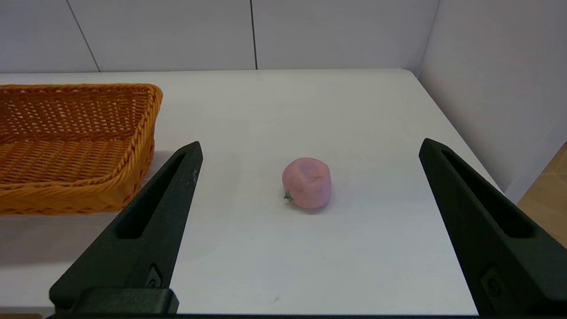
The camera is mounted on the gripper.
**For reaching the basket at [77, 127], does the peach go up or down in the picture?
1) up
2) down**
1

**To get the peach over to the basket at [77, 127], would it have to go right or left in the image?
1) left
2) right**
1

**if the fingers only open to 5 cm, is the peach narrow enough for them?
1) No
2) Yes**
1

